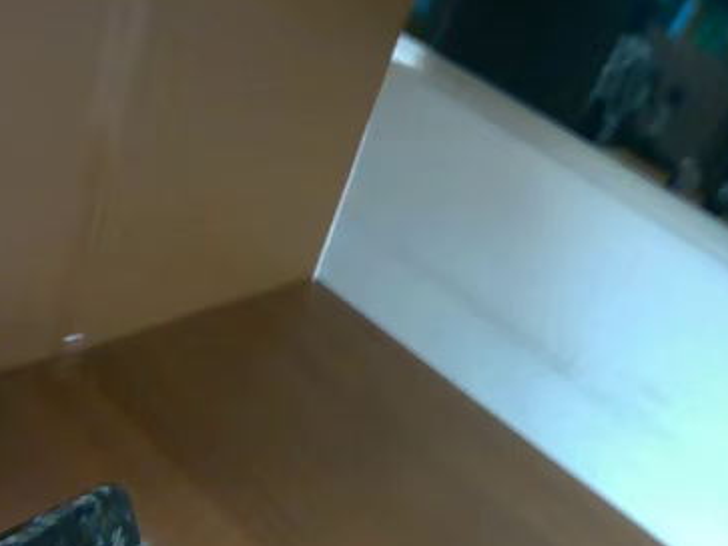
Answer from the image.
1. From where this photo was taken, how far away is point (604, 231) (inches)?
Approximately 31.1 inches
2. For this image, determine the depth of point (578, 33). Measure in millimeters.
Approximately 1796 millimeters
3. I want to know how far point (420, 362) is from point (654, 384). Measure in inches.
Approximately 13.6 inches
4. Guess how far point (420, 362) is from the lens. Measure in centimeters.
Approximately 97.8 centimeters
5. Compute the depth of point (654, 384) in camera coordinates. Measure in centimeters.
Approximately 78.3 centimeters
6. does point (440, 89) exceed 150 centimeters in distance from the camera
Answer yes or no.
No
